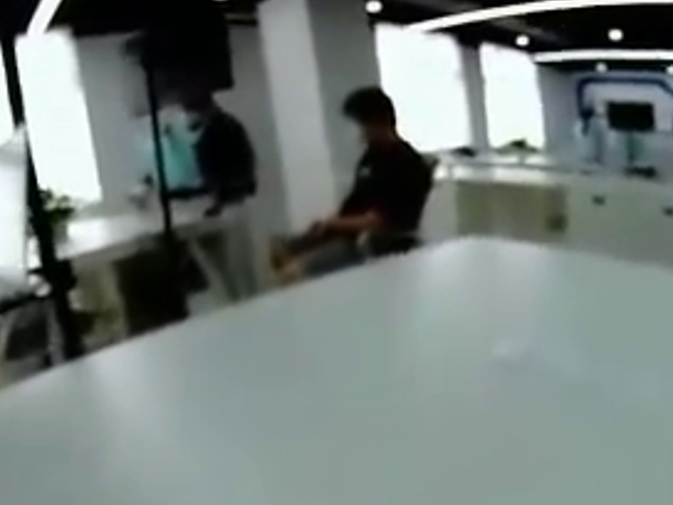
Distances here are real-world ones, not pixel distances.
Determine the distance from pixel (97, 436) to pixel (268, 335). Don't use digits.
twenty-eight centimetres
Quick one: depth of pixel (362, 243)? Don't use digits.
two hundred fourteen centimetres
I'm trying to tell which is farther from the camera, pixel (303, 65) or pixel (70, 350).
pixel (303, 65)
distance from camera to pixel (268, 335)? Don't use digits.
sixty-nine centimetres
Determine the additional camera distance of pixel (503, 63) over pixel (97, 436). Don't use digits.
five hundred twenty-four centimetres
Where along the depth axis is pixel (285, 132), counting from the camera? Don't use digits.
four hundred five centimetres
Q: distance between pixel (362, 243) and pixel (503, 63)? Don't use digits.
four hundred sixty centimetres
